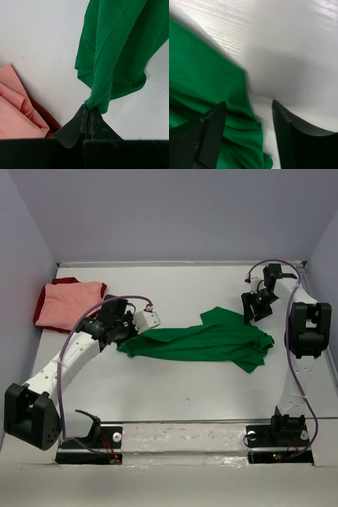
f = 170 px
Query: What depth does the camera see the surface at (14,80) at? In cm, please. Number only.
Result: 35.3
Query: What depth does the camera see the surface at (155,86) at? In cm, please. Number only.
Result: 24.6
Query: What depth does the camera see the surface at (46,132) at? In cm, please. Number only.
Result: 32.2
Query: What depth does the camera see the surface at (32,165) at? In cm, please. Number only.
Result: 3.2
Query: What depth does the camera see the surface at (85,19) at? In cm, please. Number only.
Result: 26.0
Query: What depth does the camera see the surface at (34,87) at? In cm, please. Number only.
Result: 35.7
